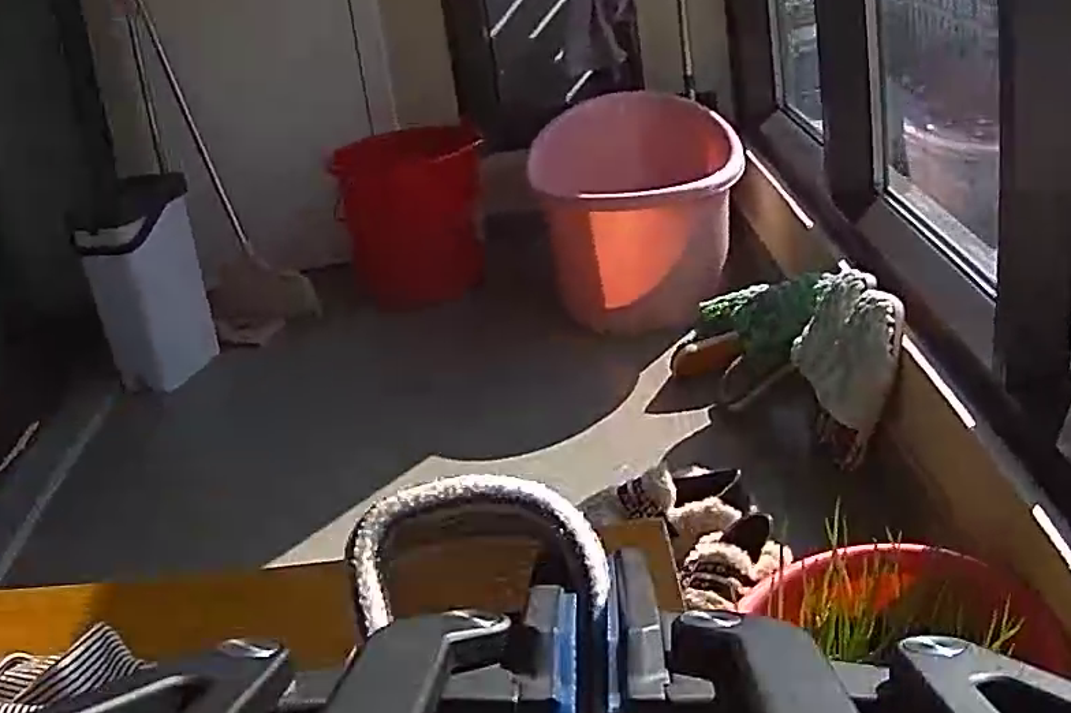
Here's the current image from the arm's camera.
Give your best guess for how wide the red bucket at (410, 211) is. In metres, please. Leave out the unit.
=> 0.294
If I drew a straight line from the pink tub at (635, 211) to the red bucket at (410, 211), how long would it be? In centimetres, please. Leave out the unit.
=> 52.1
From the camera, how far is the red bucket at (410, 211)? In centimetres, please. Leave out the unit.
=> 207.0
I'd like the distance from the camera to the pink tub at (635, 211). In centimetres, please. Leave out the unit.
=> 181.4
